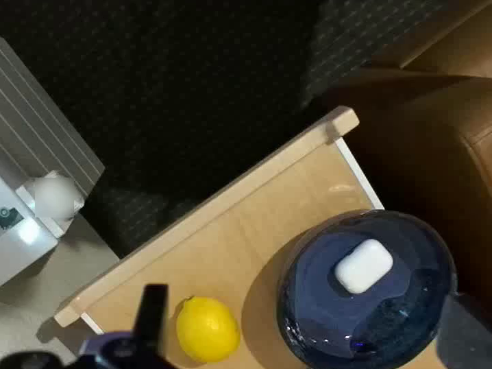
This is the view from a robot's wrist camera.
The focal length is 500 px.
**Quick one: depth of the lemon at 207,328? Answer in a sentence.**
It's about 0.536m away.

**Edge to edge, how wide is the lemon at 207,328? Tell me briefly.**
About 0.066m, judging by the image.

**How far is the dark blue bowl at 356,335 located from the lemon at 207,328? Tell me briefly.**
About 0.174m.

